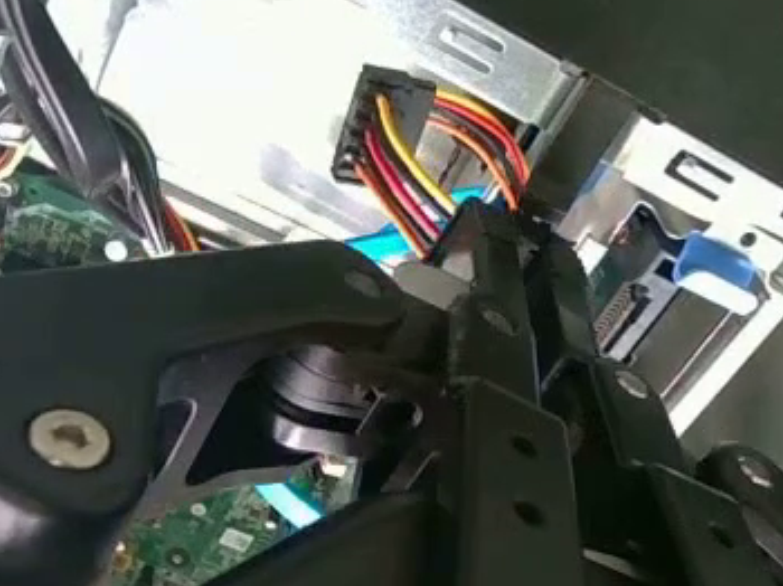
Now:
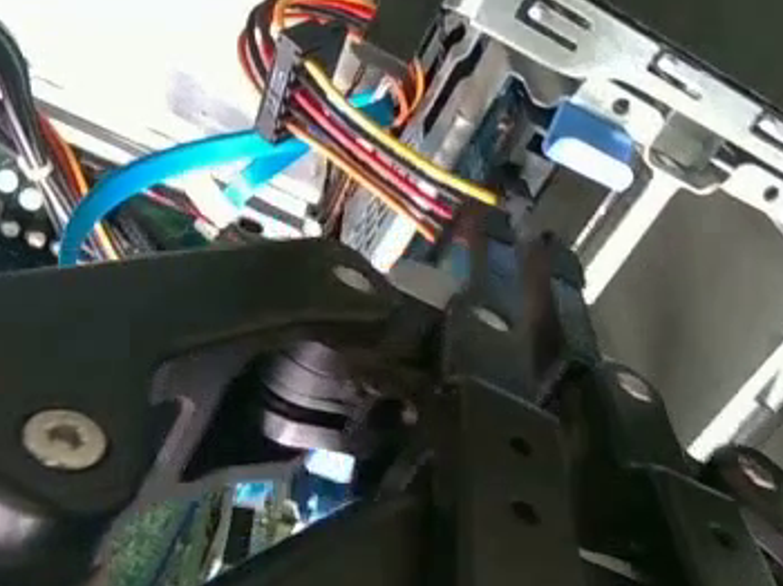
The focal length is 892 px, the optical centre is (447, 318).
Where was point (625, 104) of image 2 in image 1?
[752, 237]
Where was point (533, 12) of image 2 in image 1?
[681, 168]
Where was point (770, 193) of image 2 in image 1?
out of view
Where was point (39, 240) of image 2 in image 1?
hidden
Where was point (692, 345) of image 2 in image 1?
[780, 428]
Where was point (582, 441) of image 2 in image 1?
on the gripper
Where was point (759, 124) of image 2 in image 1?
out of view
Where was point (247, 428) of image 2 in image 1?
on the gripper
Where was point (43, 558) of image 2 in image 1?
on the gripper
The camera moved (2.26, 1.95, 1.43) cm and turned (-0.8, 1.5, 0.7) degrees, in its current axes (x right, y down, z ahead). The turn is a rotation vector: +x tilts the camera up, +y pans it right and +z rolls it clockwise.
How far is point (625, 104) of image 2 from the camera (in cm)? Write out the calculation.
Same point in image 1: (752, 237)
Lens distortion: small
With the camera's turn undone = (752, 237) rotated by (0.8, -1.5, -0.7) degrees = (725, 222)
Parallax in y = 222 − 104 = 118 px
Pixels from centre = 222 − 318 = -96 px
Depth = (focal length × move down − pixels from centre × move ahead) / parallax = (892 × 1.95 − (-96) × 1.43) / 118 = (1739.4 − (-137.28)) / 118 = 1876.68 / 118 = 15.9 cm
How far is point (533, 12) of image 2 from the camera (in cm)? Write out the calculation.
Same point in image 1: (681, 168)
Lens distortion: small
With the camera's turn undone = (681, 168) rotated by (0.8, -1.5, -0.7) degrees = (655, 153)
Parallax in y = 153 − 12 = 141 px
Pixels from centre = 153 − 318 = -165 px
Depth = (focal length × move down − pixels from centre × move ahead) / parallax = (892 × 1.95 − (-165) × 1.43) / 141 = (1739.4 − (-235.95)) / 141 = 1975.35 / 141 = 14.0 cm
